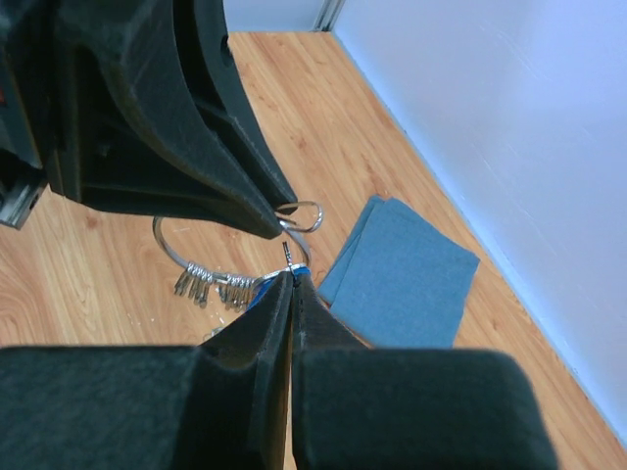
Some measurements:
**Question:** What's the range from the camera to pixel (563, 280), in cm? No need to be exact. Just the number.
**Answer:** 63

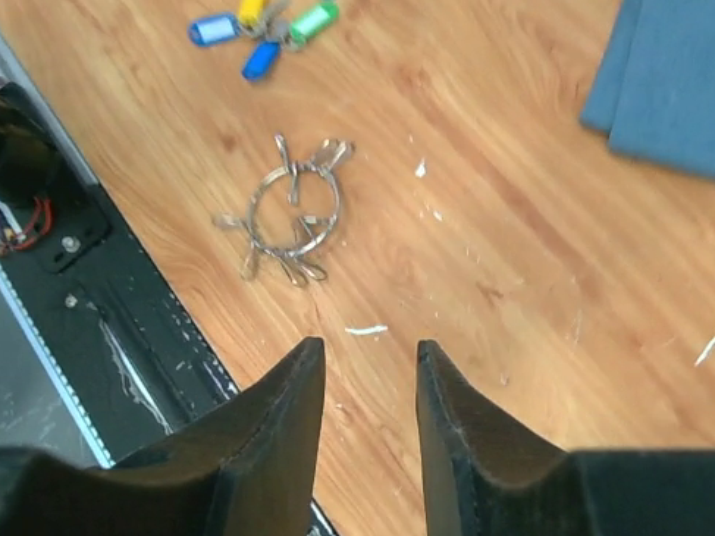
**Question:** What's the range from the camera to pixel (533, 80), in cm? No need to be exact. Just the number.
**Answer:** 46

